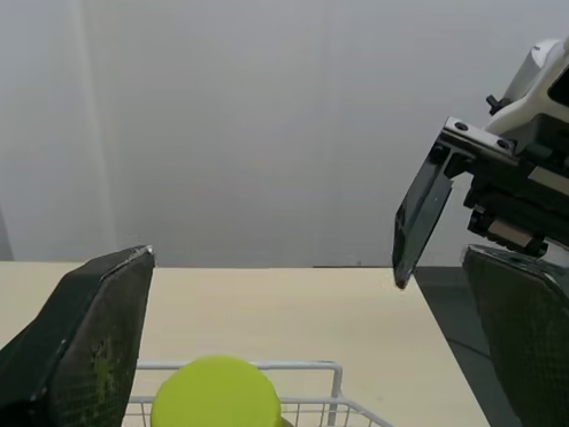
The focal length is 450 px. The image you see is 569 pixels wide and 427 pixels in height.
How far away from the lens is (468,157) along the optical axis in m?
0.179

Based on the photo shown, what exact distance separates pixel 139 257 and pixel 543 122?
16.0 cm

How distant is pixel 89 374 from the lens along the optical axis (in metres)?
0.065

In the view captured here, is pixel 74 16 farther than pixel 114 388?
Yes

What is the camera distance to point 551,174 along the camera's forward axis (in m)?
0.173

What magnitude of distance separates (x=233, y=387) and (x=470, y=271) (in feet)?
0.189

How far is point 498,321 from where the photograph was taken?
0.088 meters

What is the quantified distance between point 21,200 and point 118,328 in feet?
2.811

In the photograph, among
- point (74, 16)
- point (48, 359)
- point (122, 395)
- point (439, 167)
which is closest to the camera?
point (48, 359)

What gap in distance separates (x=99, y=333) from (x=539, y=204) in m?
0.169

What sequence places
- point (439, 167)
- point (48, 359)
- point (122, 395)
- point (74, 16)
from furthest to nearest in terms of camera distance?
point (74, 16)
point (439, 167)
point (122, 395)
point (48, 359)

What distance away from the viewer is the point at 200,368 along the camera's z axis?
3.71 inches

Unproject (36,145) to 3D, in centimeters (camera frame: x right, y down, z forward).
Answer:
(-46.3, -12.7, 82.4)

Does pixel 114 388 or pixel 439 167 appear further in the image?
pixel 439 167

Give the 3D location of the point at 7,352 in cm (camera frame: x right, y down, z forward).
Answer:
(-3.8, 1.9, 6.0)

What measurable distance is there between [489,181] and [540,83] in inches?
1.71

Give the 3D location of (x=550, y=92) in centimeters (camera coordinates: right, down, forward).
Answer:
(10.1, -4.6, 17.3)

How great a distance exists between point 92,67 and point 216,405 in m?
1.019

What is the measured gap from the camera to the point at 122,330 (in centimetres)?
8.0

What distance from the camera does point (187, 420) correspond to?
0.265ft

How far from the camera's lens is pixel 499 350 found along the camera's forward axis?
0.088m

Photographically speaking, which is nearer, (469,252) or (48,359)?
(48,359)

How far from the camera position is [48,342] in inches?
2.38
